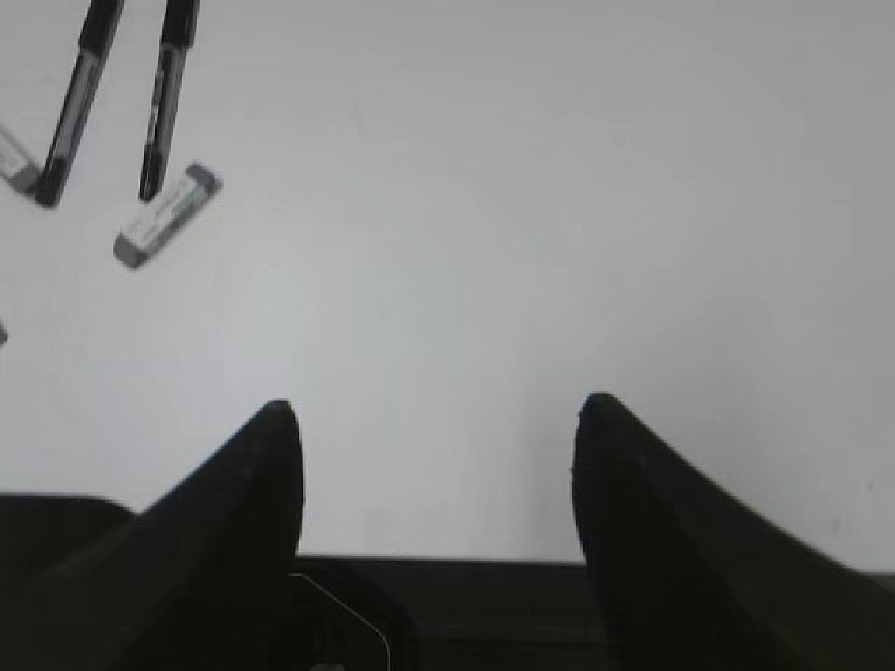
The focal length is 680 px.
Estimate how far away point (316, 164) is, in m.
0.354
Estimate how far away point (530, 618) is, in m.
0.312
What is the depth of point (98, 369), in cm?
32.8
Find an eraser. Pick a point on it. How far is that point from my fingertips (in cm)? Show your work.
Where the fingertips would meet: at (443, 453), depth ≈ 12.1 cm
Eraser: at (172, 208), depth ≈ 34.0 cm
Forward = object depth − fingertip depth = 34.0 − 12.1 = 21.9 cm
Right of the fingertips ≈ -13.6 cm
Down from the fingertips ≈ -7.5 cm
Distance = √(forward² + right² + down²) = √(21.9² + (-13.6)² + (-7.5)²) = 26.8 cm
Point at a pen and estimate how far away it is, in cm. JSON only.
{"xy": [178, 31], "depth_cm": 36.4}
